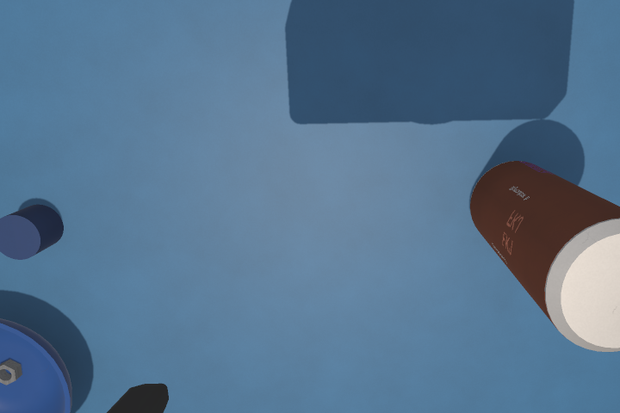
Query: So how far away from us is the cylinder near (x=29, y=231) in this picture?
Result: 28.7 cm
Query: So how far away from us is the can near (x=581, y=256) in this picture?
Result: 18.1 cm
Query: So how far away from us is the nut near (x=12, y=368) in this picture?
Result: 32.3 cm
Query: So how far away from us is the spot at (x=234, y=354) in this picture?
Result: 33.6 cm
Query: So how far away from us is the spot at (x=545, y=278) in this picture?
Result: 18.9 cm
Query: So how far away from us is the spot at (x=584, y=246) in this picture?
Result: 18.1 cm
